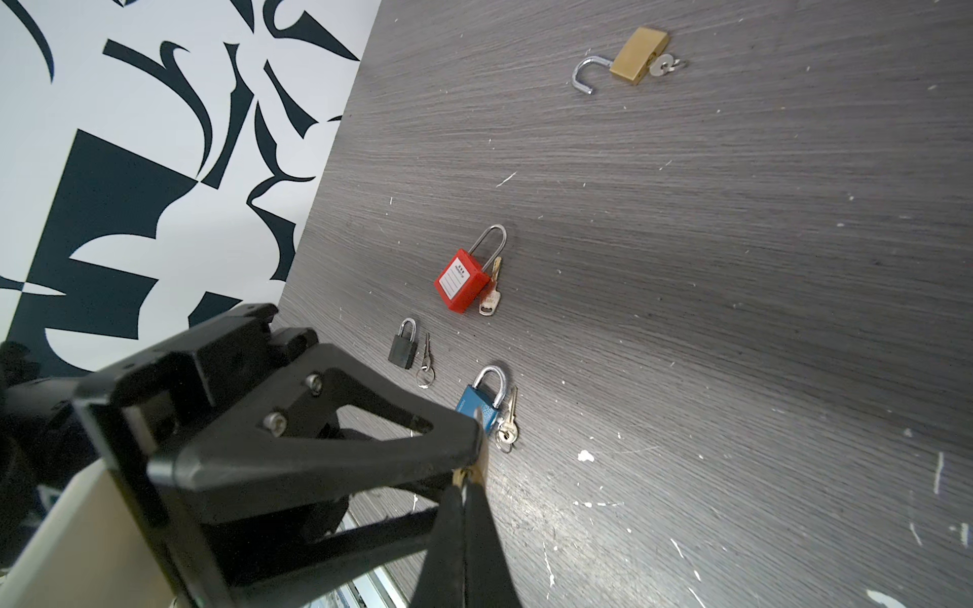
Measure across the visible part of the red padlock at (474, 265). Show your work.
Real size ~ 4.1 cm
Edges: (456, 253), (490, 277)
Apparent size = sqrt((490 - 456)**2 + (277 - 253)**2) = 42 px
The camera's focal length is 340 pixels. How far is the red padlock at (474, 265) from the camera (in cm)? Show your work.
Distance = focal length * real size / apparent size = 340 * 4.1 / 42 = 33.2 cm
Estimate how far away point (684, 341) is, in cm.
21.5
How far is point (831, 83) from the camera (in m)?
0.20
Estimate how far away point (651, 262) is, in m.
0.24
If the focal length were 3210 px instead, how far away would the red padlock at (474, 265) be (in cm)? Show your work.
Distance = focal length * real size / apparent size = 3210 * 4.1 / 42 = 313.4 cm
